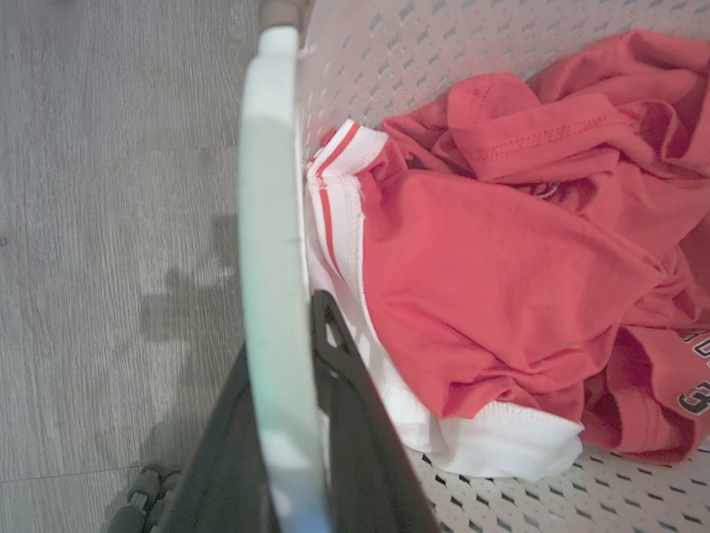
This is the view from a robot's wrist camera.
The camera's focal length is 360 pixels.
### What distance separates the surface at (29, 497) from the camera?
About 313 mm.

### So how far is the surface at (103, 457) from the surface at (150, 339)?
About 126 mm.

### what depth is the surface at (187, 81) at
About 340 mm.

